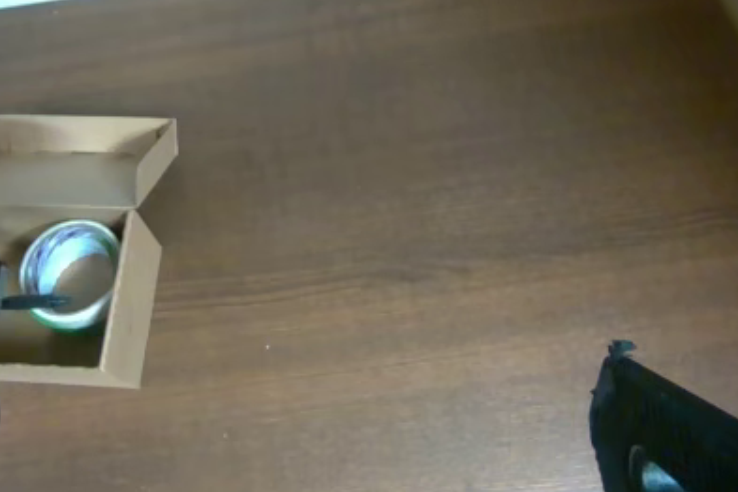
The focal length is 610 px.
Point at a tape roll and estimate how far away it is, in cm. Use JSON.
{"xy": [68, 263], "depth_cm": 58.1}
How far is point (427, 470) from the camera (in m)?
0.50
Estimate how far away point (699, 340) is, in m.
0.54
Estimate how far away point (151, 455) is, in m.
0.52
